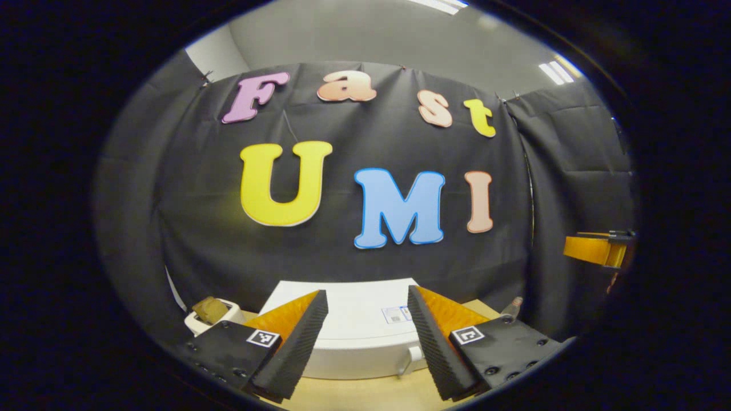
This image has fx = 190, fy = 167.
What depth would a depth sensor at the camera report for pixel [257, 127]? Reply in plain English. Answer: The depth is 22.0 inches.
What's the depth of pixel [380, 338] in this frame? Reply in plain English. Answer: Looks like 10.5 inches.
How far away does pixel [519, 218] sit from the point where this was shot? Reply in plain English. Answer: Pixel [519, 218] sits about 29.3 inches away.
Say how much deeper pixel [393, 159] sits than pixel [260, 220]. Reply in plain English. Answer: 4.3 inches more distance.
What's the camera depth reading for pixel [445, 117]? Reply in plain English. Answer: Roughly 27.9 inches.
